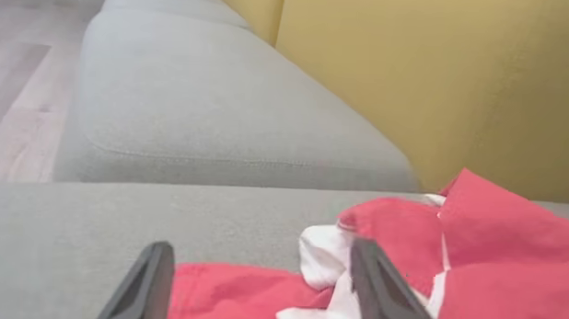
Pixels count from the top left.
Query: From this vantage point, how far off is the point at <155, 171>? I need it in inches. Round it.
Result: 23 in.
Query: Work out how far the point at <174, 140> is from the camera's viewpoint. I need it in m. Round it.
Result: 0.62 m.
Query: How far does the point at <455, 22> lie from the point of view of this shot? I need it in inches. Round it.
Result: 32 in.
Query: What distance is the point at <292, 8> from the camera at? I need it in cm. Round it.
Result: 158 cm.
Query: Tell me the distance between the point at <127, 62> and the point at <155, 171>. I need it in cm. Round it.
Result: 38 cm.
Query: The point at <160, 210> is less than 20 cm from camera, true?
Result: No.
